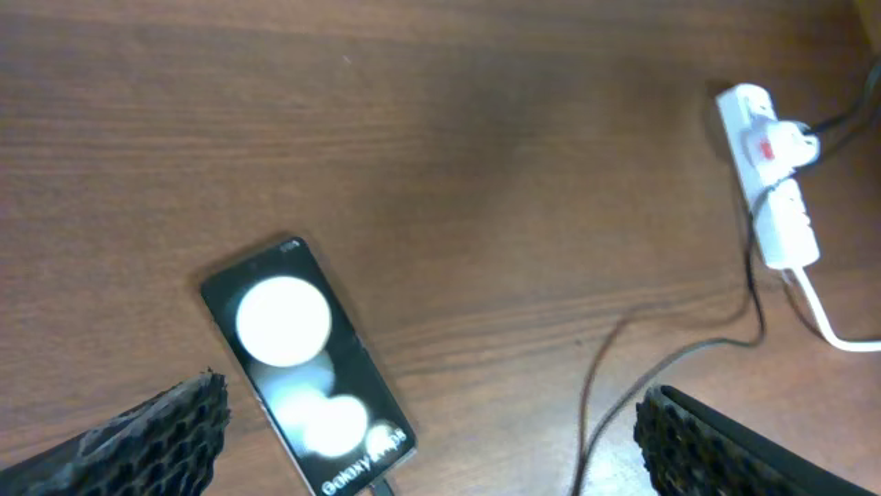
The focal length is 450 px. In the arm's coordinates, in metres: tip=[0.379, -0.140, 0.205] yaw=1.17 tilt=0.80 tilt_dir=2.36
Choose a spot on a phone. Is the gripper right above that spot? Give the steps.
Phone: at (340, 426)
Where the gripper would land: (320, 383)
Offset right in the picture ≈ 0.014 m
Offset up in the picture ≈ -0.026 m
Picture right, in the arm's axes = (cos(yaw), sin(yaw)) = (cos(1.17), sin(1.17)) = (0.390, 0.921)
Picture up, in the arm's axes = (-sin(yaw), cos(yaw)) = (-0.921, 0.390)
Move = offset right × picture right + offset up × picture up = 0.014 × (0.390, 0.921) + (-0.026) × (-0.921, 0.390) = (0.029, 0.003) m
Target = tip + move = (0.379, -0.140) + (0.029, 0.003) = (0.408, -0.137) m
Length of the move = √(0.029² + 0.003²) = 0.029 m
Lined up (within 0.02 m)? 0.029 ≥ 0.02, so no
